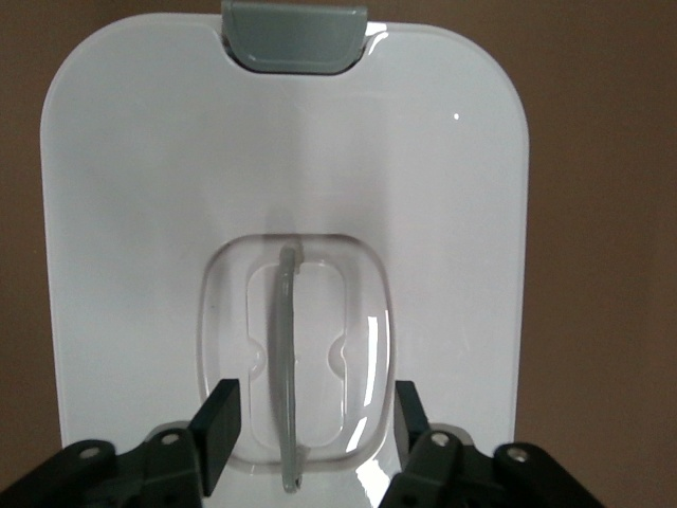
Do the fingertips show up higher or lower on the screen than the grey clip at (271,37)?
lower
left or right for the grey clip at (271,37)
left
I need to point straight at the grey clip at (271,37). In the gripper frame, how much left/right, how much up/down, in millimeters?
left 21 mm, then up 158 mm
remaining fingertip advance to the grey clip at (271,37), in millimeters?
29 mm
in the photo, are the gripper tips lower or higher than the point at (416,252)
lower
